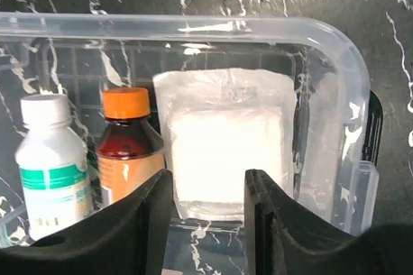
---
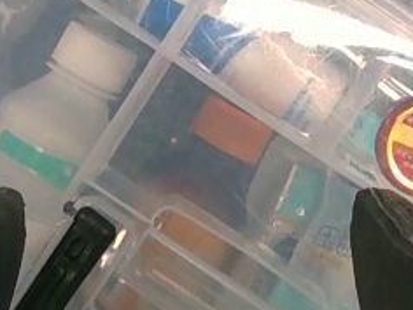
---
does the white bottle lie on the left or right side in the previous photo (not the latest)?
left
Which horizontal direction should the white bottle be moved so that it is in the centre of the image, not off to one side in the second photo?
right
